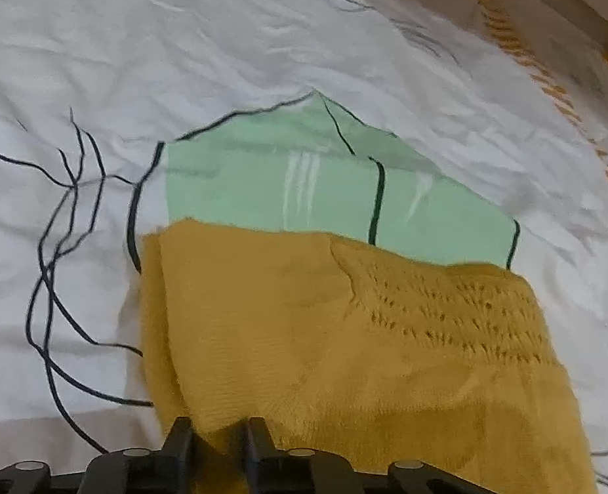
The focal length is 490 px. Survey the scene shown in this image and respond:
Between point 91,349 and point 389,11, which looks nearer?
point 91,349

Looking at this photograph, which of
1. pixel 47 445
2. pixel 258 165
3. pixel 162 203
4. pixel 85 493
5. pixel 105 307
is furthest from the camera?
pixel 258 165

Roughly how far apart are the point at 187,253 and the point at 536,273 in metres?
0.226

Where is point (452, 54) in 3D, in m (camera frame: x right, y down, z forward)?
(0.181, -0.229, 0.530)

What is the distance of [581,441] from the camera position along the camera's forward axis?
18.1cm

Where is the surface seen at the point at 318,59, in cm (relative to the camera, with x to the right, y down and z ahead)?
(1.6, -15.6, 38.6)

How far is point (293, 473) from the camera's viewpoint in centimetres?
9.6

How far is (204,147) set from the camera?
253 mm

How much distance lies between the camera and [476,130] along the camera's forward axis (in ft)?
1.297

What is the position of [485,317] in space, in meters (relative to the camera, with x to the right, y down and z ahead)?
(0.082, 0.029, 0.206)

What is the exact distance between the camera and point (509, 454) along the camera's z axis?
163 mm

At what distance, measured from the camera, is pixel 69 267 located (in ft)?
0.582

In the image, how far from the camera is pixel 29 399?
136 mm

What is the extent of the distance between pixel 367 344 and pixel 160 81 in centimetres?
21.1

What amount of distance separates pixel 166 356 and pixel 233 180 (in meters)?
0.111

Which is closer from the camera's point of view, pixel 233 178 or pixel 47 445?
pixel 47 445

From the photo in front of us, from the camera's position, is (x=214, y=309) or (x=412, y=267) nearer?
(x=214, y=309)

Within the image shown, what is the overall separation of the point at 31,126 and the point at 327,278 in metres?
0.172

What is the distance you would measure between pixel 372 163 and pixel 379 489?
21.0 centimetres

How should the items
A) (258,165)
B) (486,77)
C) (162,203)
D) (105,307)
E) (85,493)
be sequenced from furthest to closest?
(486,77)
(258,165)
(162,203)
(105,307)
(85,493)

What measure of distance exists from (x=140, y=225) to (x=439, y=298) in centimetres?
13.6

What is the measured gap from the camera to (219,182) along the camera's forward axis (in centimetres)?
24.3

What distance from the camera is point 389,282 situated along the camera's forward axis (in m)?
0.209
